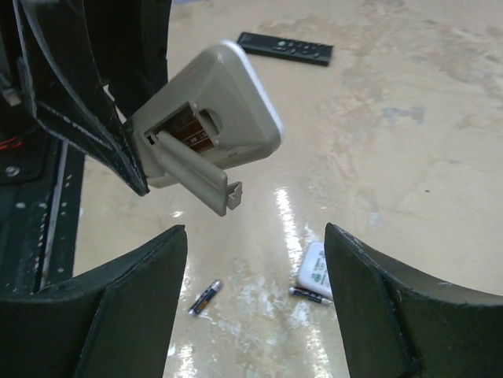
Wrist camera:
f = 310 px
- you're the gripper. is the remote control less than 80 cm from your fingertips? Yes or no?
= yes
